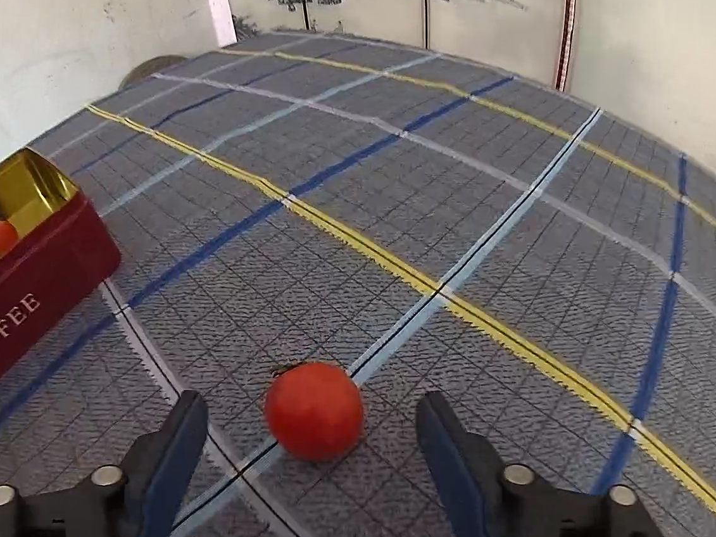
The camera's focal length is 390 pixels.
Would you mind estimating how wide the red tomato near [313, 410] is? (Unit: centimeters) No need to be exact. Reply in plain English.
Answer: A grasp on the red tomato near [313, 410] requires a jaw opening of about 3cm.
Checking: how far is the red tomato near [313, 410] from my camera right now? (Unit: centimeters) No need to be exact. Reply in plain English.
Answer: The red tomato near [313, 410] sits 11cm from the camera.
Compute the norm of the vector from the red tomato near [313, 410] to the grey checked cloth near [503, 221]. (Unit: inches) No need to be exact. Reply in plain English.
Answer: Taking depth into account, the red tomato near [313, 410] and the grey checked cloth near [503, 221] are 6in apart.
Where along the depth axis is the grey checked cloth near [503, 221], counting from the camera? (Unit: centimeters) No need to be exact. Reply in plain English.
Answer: From the viewpoint of this photo, the grey checked cloth near [503, 221] is 19cm away.
